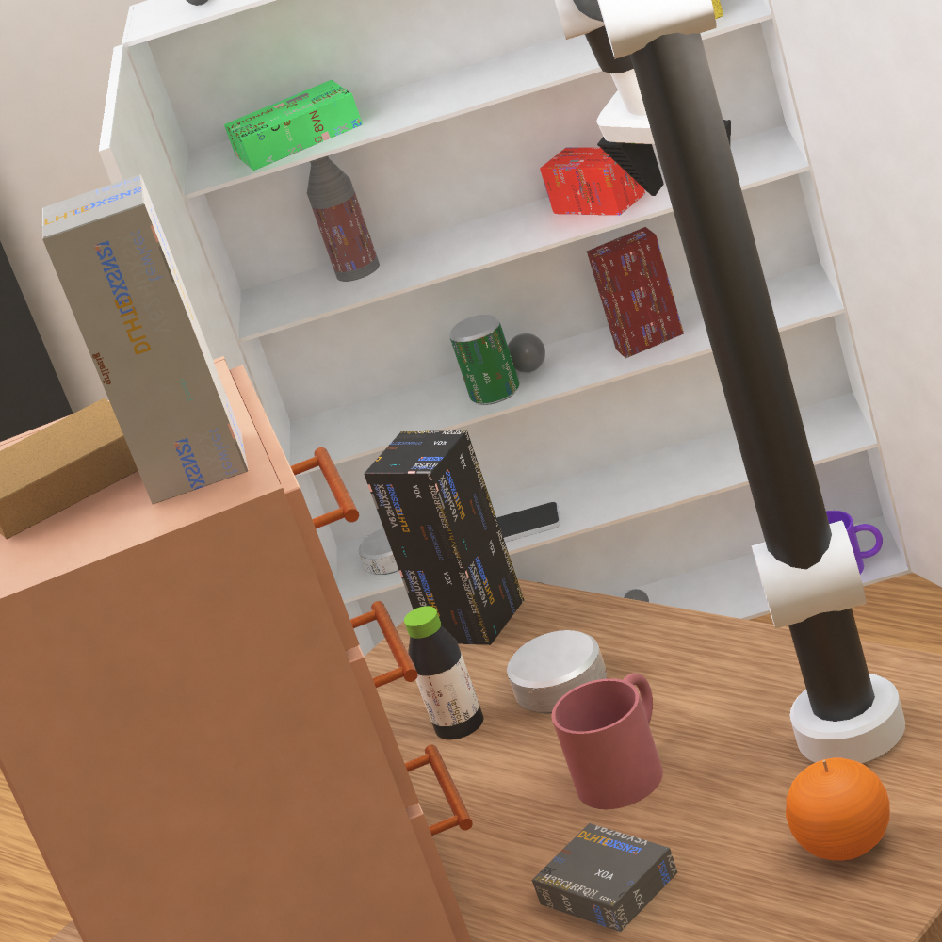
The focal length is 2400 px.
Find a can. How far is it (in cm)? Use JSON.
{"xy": [553, 668], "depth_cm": 211.2}
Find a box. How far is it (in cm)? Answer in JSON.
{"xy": [144, 338], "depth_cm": 163.0}
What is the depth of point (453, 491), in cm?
218.8
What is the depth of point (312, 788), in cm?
174.7
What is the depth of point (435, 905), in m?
1.815
